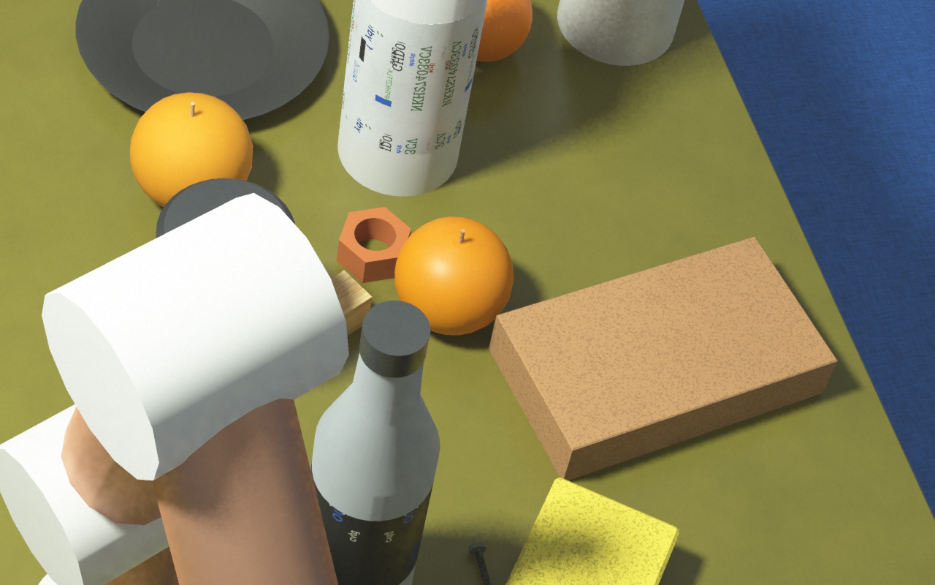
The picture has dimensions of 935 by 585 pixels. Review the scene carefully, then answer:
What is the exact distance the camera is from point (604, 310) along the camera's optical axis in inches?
44.37

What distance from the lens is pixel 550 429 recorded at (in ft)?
3.571

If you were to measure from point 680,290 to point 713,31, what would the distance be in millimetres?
1271

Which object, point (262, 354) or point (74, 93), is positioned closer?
point (262, 354)

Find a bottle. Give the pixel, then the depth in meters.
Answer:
[378, 453], 0.900 meters

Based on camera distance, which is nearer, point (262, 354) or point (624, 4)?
point (262, 354)

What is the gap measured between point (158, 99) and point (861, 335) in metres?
1.101

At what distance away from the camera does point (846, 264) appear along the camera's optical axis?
2.166 meters

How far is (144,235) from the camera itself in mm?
1161

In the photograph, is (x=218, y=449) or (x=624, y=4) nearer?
(x=218, y=449)

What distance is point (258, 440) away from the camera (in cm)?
68.6

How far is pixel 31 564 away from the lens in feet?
3.355

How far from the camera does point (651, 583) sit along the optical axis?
1.023 metres

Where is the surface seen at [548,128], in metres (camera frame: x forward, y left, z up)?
(1.254, -0.052, 0.105)

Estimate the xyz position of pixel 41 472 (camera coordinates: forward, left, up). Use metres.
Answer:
(0.816, 0.178, -0.075)

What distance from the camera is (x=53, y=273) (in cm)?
113.6

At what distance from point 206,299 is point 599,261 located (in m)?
0.555

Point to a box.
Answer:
(659, 357)

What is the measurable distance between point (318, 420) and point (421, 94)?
7.80 inches
